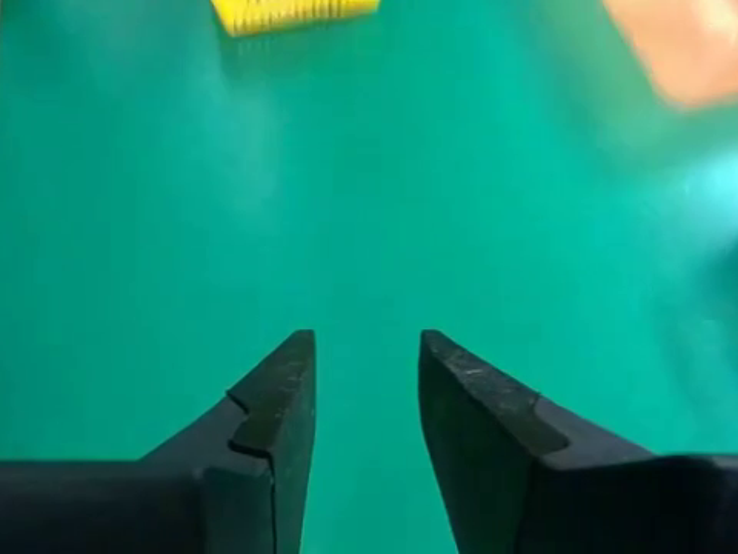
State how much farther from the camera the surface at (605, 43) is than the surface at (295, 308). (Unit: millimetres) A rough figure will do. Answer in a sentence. The distance from the camera to the surface at (605, 43) minus the distance to the surface at (295, 308) comes out to 95 millimetres.
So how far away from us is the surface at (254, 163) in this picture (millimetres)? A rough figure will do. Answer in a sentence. Along the camera's viewing axis, the surface at (254, 163) is 348 millimetres out.
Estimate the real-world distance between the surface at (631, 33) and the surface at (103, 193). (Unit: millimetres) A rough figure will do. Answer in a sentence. The segment joining the surface at (631, 33) and the surface at (103, 193) has a length of 414 millimetres.
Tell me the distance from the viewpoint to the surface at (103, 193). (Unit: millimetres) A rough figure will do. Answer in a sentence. From the look of it, the surface at (103, 193) is 332 millimetres from the camera.
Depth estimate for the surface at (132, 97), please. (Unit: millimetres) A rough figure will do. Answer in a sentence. The distance from the camera to the surface at (132, 97) is 364 millimetres.
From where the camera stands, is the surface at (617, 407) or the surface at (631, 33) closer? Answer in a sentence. When the surface at (617, 407) and the surface at (631, 33) are compared by distance to the camera, the closer is the surface at (617, 407).
